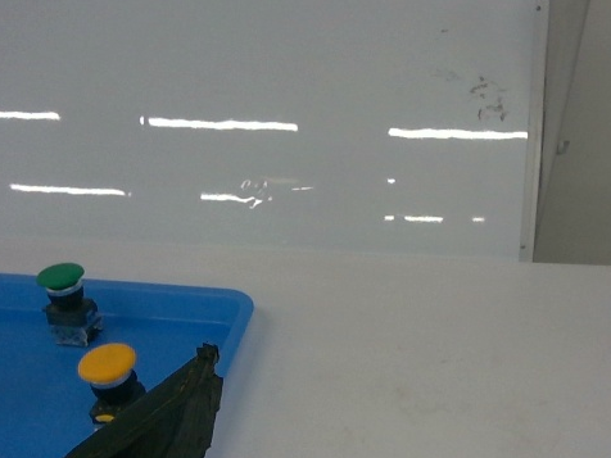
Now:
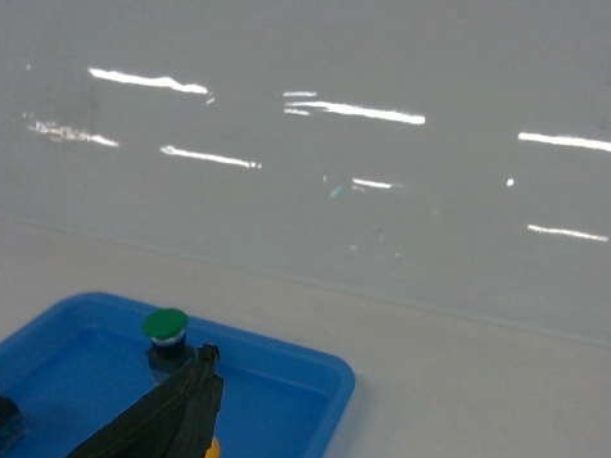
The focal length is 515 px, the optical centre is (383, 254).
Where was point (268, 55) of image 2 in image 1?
[127, 34]
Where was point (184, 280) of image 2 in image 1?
[68, 259]
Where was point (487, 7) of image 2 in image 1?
out of view
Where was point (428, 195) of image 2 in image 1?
[298, 150]
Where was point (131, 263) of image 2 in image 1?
[6, 252]
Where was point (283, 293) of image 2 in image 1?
[173, 256]
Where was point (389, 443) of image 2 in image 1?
[293, 351]
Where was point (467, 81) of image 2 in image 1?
[319, 44]
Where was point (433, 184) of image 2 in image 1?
[301, 139]
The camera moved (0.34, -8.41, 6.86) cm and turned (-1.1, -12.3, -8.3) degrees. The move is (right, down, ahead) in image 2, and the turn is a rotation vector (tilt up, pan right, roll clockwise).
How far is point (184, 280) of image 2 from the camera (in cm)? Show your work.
In image 1: (68, 259)
Lens distortion: small
Without the rotation = (68, 259) rotated by (1.1, 12.3, 8.3) degrees = (207, 215)
Disparity in y = 215 - 280 = -65 px
Pixels from centre = 215 - 254 = -39 px
Depth = (focal length * move down - pixels from centre * move ahead) / disparity = (515 * (-8.41) - (-39) * 6.86) / (-65) = (-4331.15 - (-267.54)) / (-65) = -4063.61 / (-65) = 62.5 cm
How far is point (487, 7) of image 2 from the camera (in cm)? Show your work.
In image 1: out of view, so can't triangulate
Depth by eye ~ 55.8 cm
